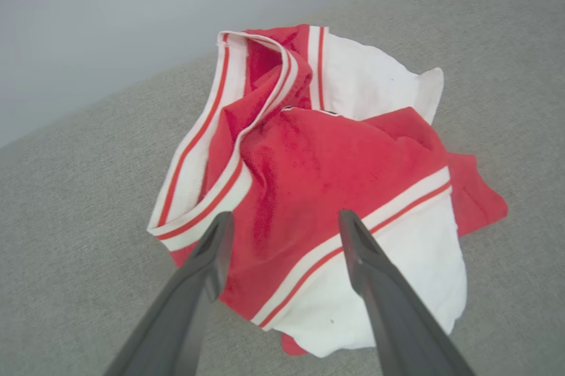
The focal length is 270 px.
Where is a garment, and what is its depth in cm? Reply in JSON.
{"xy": [335, 166], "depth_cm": 16.5}
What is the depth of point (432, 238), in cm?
16.5
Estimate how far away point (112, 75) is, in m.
0.452
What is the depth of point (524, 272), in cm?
19.7
